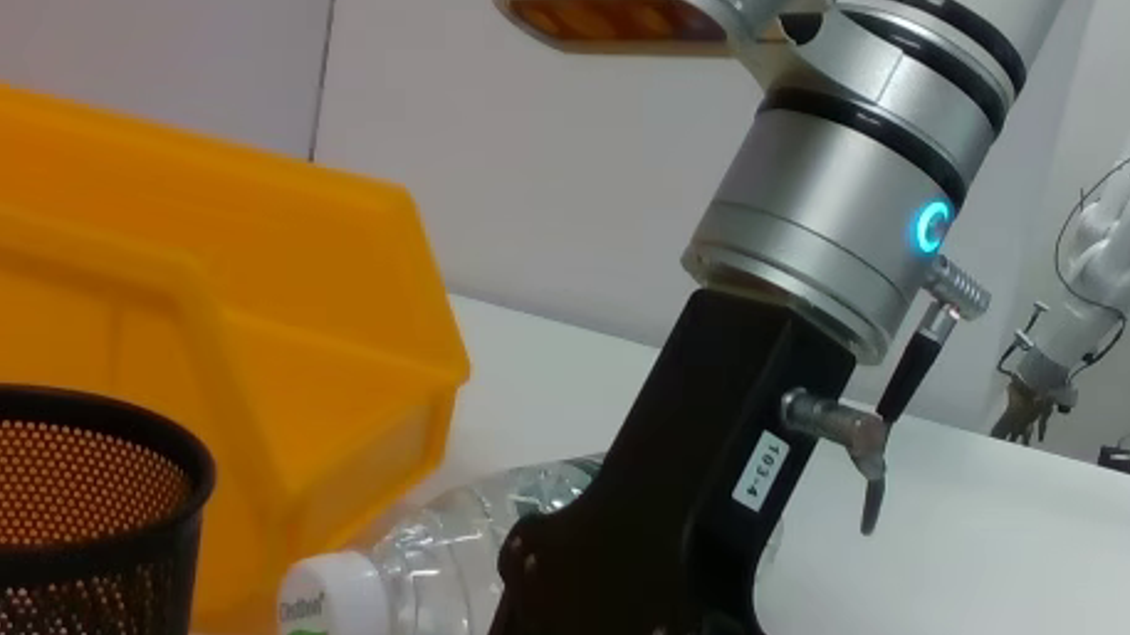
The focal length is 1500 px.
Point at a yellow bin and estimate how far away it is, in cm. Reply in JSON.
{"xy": [335, 312], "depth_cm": 54.3}
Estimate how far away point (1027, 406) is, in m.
2.098
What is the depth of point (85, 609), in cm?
29.2
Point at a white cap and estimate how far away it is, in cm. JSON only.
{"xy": [335, 613], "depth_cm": 40.8}
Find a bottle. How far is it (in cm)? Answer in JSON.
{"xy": [416, 596], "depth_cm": 42.6}
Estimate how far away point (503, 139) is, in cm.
83.9
